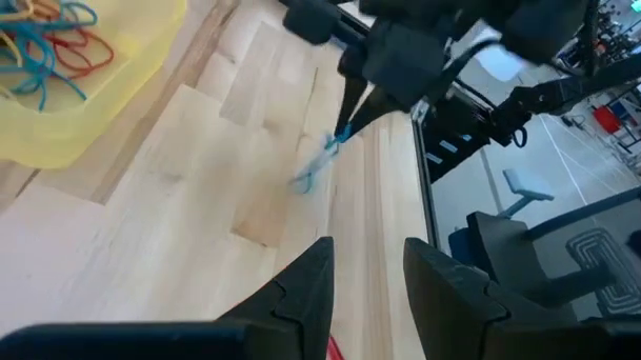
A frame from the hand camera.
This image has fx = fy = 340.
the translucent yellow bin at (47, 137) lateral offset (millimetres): 183 left
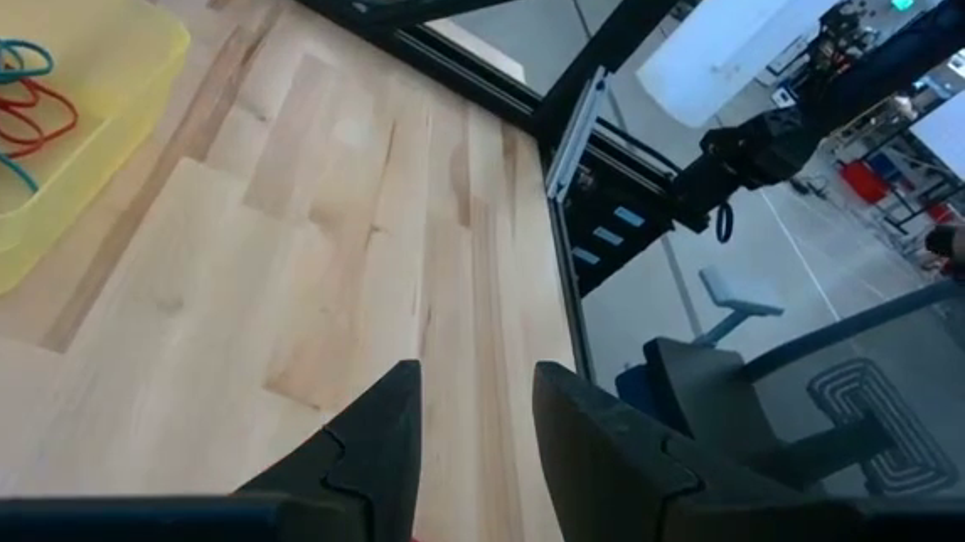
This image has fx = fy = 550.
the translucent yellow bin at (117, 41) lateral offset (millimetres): 188 left
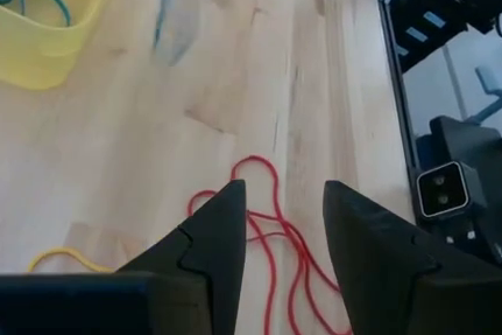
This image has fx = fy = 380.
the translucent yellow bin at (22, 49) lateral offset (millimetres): 127 left
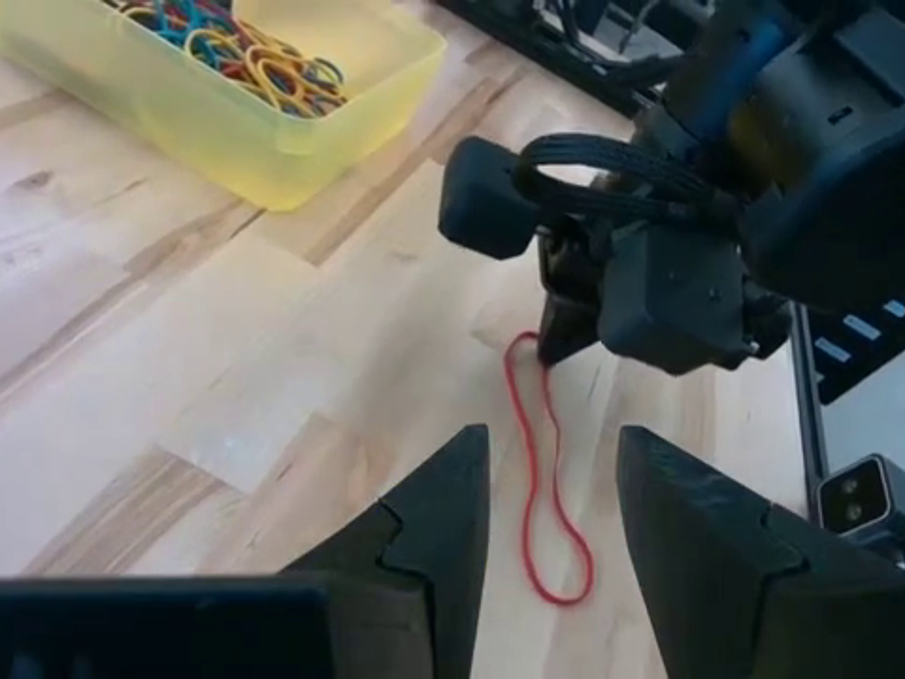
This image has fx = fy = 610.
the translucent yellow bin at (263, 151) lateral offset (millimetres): 131 left
